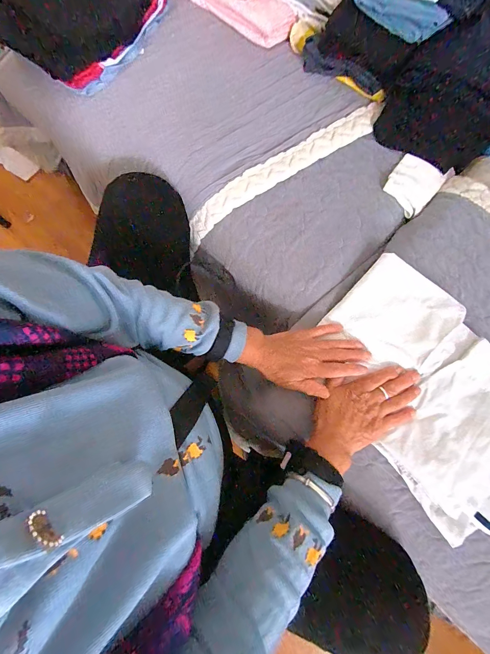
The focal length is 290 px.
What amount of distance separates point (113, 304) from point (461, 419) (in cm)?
48.5

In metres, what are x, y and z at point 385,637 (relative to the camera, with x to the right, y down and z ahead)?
(0.167, 0.367, 0.340)

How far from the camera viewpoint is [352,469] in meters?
0.42

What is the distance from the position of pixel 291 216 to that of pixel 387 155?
217 millimetres

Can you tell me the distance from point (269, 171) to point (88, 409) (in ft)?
1.57

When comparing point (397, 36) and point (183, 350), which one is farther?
point (397, 36)

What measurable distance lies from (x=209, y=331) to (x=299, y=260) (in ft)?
0.71

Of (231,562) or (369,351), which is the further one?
(369,351)

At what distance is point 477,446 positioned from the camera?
1.294ft

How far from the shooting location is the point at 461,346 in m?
0.44

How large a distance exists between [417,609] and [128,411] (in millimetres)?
431

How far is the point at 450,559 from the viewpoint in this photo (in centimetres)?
39.9

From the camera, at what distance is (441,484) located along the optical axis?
1.249 feet

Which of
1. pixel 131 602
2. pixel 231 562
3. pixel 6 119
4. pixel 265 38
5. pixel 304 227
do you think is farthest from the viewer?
pixel 6 119

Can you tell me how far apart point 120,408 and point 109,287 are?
14.1 centimetres

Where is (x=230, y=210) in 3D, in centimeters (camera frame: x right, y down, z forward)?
(-2.6, -20.7, 51.0)

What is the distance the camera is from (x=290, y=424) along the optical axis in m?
0.45

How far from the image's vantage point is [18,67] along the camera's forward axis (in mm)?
594

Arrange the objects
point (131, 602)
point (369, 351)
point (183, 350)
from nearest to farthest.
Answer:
point (131, 602) < point (183, 350) < point (369, 351)

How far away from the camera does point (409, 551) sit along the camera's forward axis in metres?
0.41

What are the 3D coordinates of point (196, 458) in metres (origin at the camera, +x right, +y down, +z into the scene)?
(-0.051, 0.137, 0.301)

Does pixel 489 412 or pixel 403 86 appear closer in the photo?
pixel 489 412

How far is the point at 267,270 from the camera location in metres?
0.51
